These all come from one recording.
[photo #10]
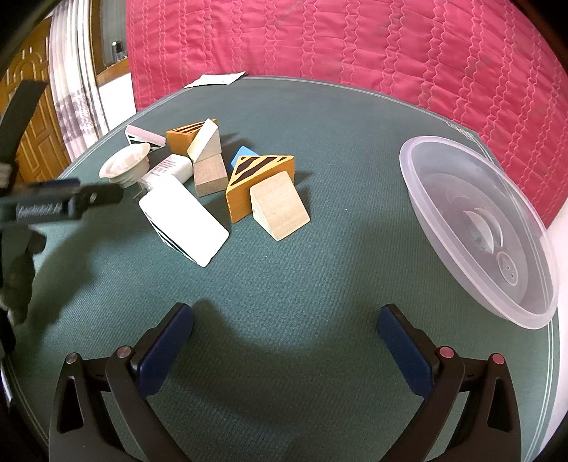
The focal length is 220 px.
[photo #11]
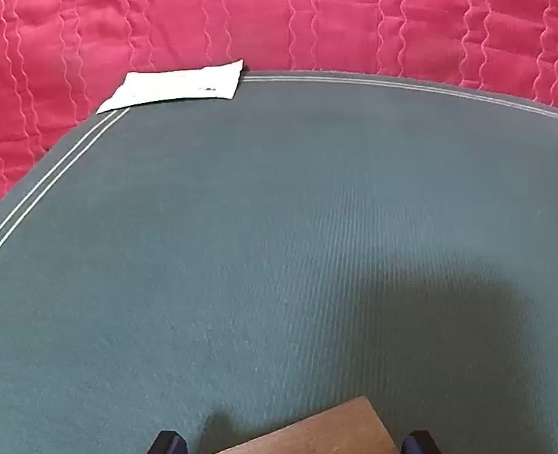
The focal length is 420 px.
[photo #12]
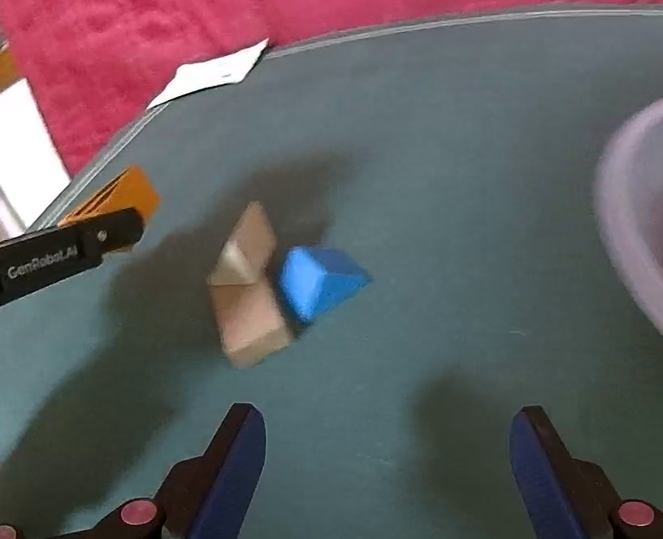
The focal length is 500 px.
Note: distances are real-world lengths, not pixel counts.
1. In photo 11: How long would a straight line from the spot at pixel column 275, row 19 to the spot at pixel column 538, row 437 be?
47.2 centimeters
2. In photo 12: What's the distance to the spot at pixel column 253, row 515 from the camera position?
16.3 centimeters
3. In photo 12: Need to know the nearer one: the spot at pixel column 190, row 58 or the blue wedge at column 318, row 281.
the blue wedge at column 318, row 281
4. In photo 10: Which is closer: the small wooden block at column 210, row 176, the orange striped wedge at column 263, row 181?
the orange striped wedge
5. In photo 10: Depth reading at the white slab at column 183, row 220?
12.5 centimeters
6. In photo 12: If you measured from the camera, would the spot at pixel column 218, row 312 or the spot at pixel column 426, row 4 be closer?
the spot at pixel column 218, row 312
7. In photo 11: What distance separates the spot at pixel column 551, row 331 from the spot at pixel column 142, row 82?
46.4 centimeters
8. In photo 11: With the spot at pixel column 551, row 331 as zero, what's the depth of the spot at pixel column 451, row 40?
27.2 centimeters
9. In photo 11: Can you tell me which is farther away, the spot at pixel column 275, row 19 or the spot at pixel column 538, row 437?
the spot at pixel column 275, row 19
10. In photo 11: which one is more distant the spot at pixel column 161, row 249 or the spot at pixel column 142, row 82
the spot at pixel column 142, row 82
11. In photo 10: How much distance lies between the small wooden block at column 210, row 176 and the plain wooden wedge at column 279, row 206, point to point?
6.6 centimeters
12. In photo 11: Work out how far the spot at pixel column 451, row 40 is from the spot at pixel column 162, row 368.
46.5 centimeters
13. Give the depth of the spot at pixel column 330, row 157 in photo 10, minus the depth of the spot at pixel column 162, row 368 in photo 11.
5.3 centimeters
